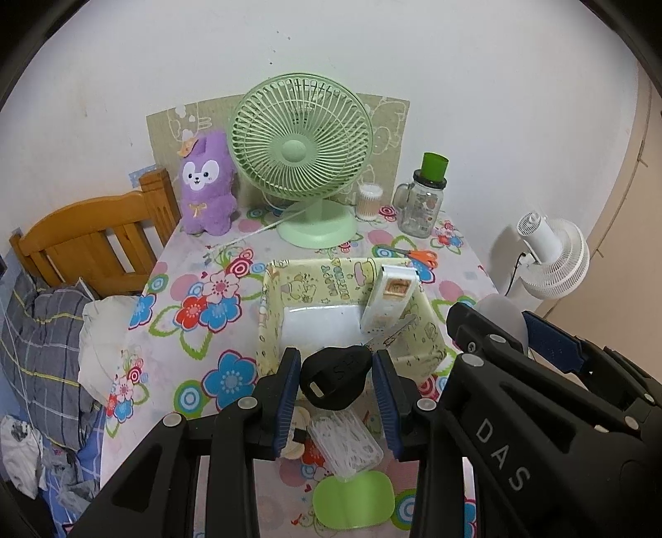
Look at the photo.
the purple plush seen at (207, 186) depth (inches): 17.3
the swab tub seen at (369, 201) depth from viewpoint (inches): 21.0
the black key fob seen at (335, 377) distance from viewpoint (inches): 4.5
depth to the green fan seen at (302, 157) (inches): 12.5
